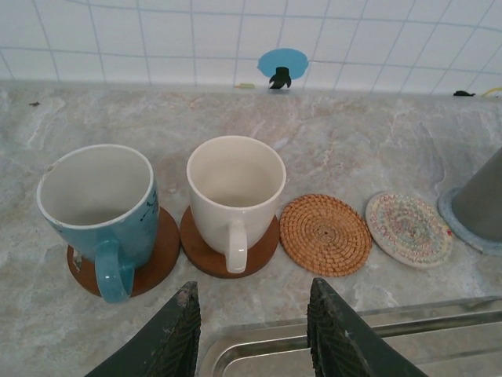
Operator: The pale patterned coaster seen at (x=408, y=229) doesn't move. Which way, right or left, does the empty woven coaster seen at (x=325, y=234) need to travel in the image to reach it?
A. left B. right
Robot: B
Operator: In the image, does the gripper appear to the left of the cream mug seen at (x=235, y=184)?
A. Yes B. No
Robot: B
Operator: Is the blue mug seen at (x=99, y=200) within 13 centimeters of the gripper's fingertips, taking the shortest straight path?
A. No B. Yes
Robot: A
Operator: With a forward move of 50 centimeters, do the fingertips end up short of where they'd be level with the empty woven coaster seen at (x=325, y=234)?
A. Yes B. No
Robot: B
